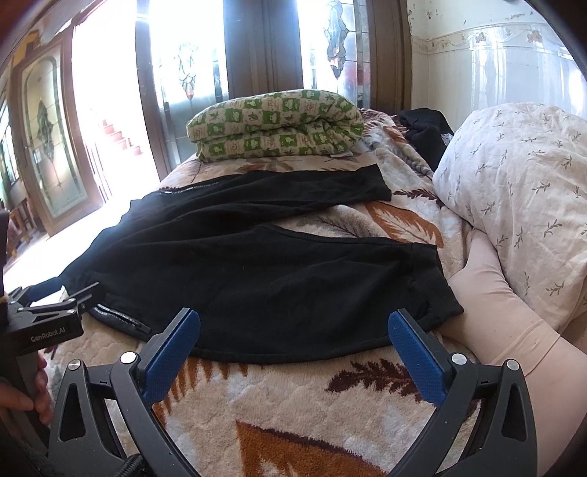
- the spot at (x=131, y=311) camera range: 205 mm
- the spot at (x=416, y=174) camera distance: 422 mm
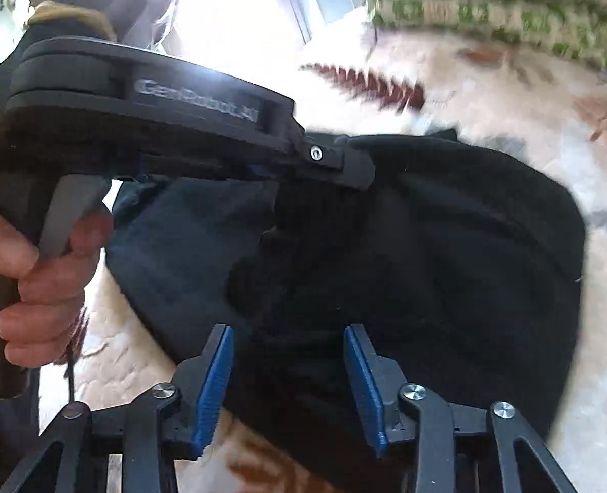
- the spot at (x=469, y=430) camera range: 64 mm
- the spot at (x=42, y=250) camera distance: 80 mm
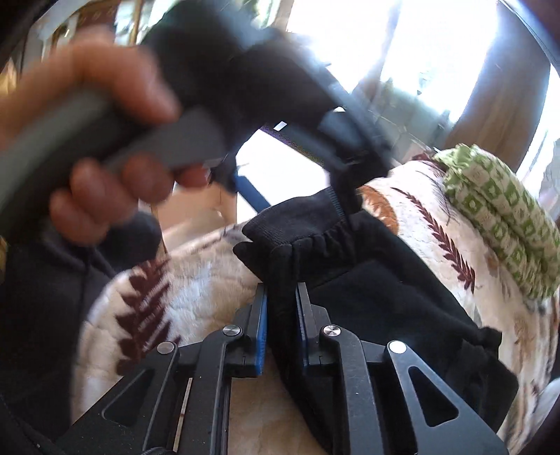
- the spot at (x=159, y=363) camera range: 57 mm
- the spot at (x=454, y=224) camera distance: 299 mm
